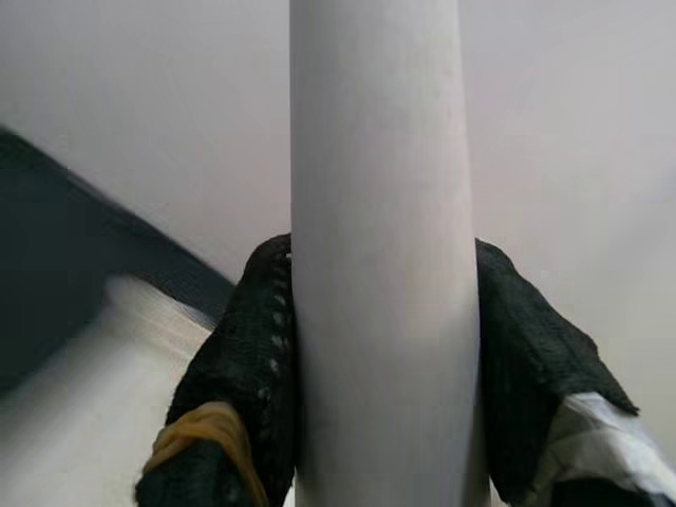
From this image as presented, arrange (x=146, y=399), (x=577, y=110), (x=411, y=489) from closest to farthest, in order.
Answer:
(x=411, y=489) < (x=146, y=399) < (x=577, y=110)

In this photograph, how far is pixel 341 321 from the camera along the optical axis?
0.065m

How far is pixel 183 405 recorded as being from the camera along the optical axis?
0.058 m

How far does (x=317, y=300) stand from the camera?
2.62 inches

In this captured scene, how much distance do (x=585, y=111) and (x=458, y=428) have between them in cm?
54.9

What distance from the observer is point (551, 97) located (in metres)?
0.504

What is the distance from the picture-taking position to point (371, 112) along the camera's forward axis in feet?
0.207

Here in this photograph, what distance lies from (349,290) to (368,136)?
23 millimetres

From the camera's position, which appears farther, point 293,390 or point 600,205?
point 600,205

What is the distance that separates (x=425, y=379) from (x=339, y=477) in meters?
0.020

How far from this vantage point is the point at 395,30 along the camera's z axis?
63mm

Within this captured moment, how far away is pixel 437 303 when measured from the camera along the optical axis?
0.064 metres

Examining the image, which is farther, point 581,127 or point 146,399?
point 581,127

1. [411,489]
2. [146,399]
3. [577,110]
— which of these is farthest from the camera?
[577,110]

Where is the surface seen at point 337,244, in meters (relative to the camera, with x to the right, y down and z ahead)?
(0.000, -0.001, 0.065)

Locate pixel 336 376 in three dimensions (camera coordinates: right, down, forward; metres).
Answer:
(0.000, 0.019, 0.065)

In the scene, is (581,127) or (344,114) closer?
(344,114)

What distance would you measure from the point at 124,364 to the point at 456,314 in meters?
0.309

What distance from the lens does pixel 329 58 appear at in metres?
0.065

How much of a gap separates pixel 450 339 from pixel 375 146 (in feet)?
0.102

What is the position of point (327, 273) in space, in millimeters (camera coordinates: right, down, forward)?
(-2, 4, 66)

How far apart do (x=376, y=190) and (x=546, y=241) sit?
531 millimetres

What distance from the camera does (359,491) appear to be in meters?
0.064
